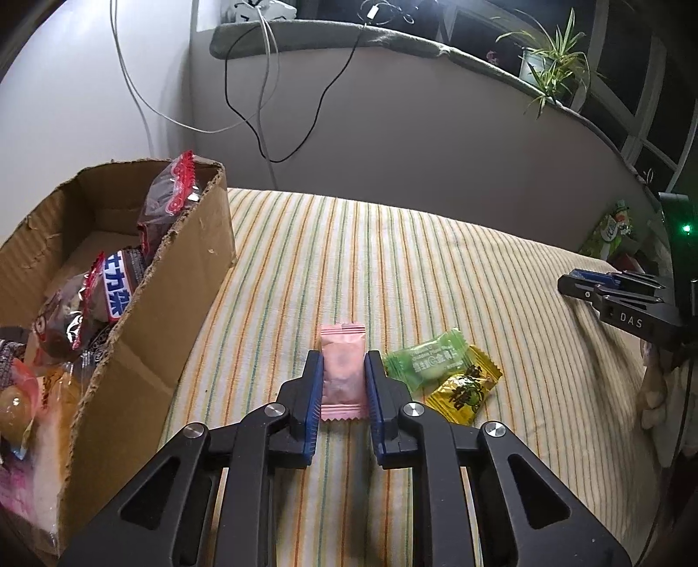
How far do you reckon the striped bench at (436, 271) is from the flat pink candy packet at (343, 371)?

10.6 cm

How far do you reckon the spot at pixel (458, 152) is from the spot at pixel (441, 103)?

11.9 cm

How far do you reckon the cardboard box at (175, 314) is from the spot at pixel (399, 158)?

53.0 cm

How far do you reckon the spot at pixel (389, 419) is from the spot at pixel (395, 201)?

57.3 cm

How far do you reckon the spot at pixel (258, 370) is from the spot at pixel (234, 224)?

11.6 cm

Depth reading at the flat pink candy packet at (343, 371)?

11.8 cm

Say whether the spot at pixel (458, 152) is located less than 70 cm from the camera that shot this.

yes

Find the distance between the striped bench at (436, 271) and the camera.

18.3 cm

